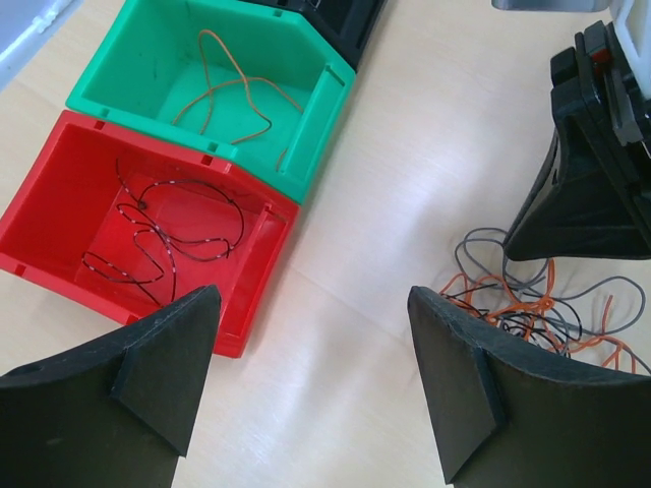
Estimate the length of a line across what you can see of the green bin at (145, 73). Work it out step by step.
Physical size ≈ 18.4 cm
Edges: (109, 30), (335, 123)
Size in the image = √((335 - 109)² + (123 - 30)²) = 244 px
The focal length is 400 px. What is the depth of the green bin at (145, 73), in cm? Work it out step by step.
Distance = focal length × physical size / size in the image = 400 × 18.4 / 244 = 30.2 cm
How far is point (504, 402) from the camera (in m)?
0.072
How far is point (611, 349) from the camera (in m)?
0.275
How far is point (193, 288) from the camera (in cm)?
31.7
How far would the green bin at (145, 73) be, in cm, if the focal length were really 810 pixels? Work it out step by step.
Distance = focal length × physical size / size in the image = 810 × 18.4 / 244 = 61.1 cm
